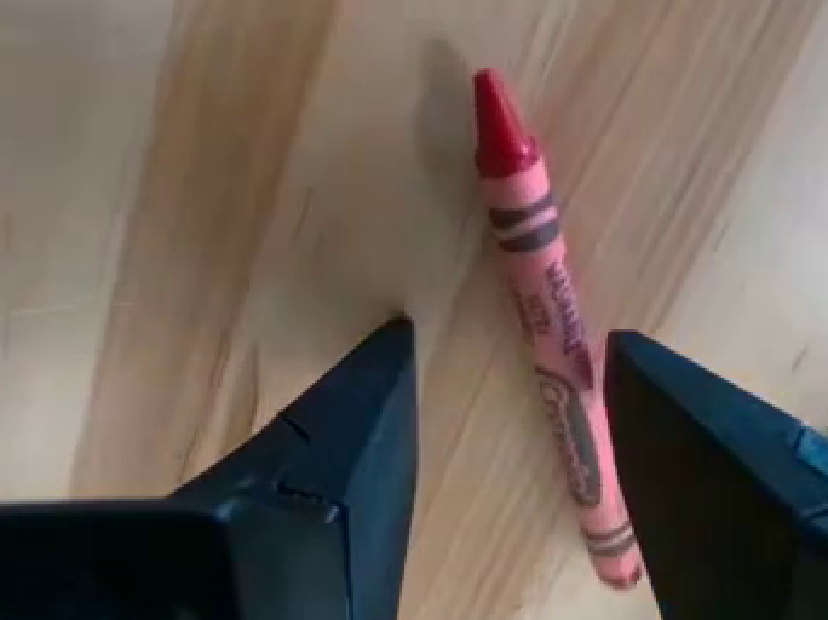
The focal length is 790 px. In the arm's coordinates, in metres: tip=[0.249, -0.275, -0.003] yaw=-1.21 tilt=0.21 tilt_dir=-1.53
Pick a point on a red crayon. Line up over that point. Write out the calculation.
Red crayon: at (550, 325)
Spot straight below the gripper: (534, 352)
Offset right in the picture ≈ 0.001 m
Offset up in the picture ≈ 0.004 m
Picture right, in the arm's axes = (cos(yaw), sin(yaw)) = (cos(-1.21), sin(-1.21)) = (0.353, -0.936)
Picture up, in the arm's axes = (-sin(yaw), cos(yaw)) = (0.936, 0.353)
Move = offset right × picture right + offset up × picture up = 0.001 × (0.353, -0.936) + 0.004 × (0.936, 0.353) = (0.004, 0.000) m
Goal = tip + move = (0.249, -0.275) + (0.004, 0.000) = (0.253, -0.275) m
Distance to move = √(0.004² + 0.000²) = 0.004 m
Already lined up (within 0.02 m)? 0.004 < 0.02, so yes
